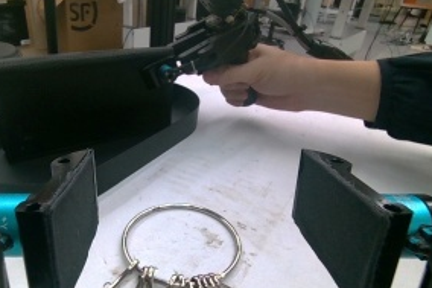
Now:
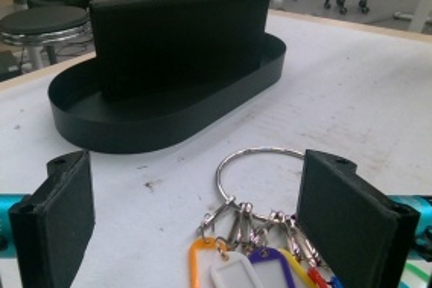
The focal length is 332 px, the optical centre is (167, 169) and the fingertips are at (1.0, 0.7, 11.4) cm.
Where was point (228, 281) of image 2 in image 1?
out of view
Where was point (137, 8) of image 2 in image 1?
[38, 69]
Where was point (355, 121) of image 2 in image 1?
[258, 174]
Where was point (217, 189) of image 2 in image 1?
[123, 252]
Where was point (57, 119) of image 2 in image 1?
out of view
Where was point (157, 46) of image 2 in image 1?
[64, 104]
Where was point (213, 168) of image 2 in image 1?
[122, 228]
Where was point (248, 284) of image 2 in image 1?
out of view
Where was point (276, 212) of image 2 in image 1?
[177, 275]
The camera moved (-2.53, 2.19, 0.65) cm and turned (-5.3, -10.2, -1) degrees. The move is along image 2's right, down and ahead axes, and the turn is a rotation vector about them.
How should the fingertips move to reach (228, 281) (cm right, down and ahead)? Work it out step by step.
In image 1: out of view, so can't triangulate
Depth ≈ 17.2 cm
Right of the camera = (x - centre x) * depth / focal length = (228 - 167) * 17.2 / 332 = 3.2 cm
Down from the camera = (y - centre y) * depth / focal length = (281 - 169) * 17.2 / 332 = 5.8 cm
From the fingertips = (right, down, depth) - fingertips = (3.2, 5.8, 17.2) - (1.0, 0.7, 11.4) = (2.2, 5.1, 5.8) cm
Would the fingertips close on that exact spot? no
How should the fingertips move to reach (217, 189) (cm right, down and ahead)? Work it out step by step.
In image 1: (123, 252)
Lens distortion: small
Without the rotation = (123, 252) rotated by (5.3, 10.2, 1) degrees = (182, 219)
Shift in x = 182 - 217 = -35 px
Pixels from centre = 182 - 167 = 15 px
Depth = (focal length * move right - pixels from centre * move ahead) / shift = (332 * (-2.53) - 15 * 0.65) / (-35) = (-839.96 - 9.75) / (-35) = -849.71 / (-35) = 24.3 cm
Right of the camera = (x - centre x) * depth / focal length = (217 - 167) * 24.3 / 332 = 3.7 cm
Down from the camera = (y - centre y) * depth / focal length = (189 - 169) * 24.3 / 332 = 1.5 cm
From the fingertips = (right, down, depth) - fingertips = (3.7, 1.5, 24.3) - (1.0, 0.7, 11.4) = (2.7, 0.8, 12.9) cm
Would the fingertips close on that exact spot? no
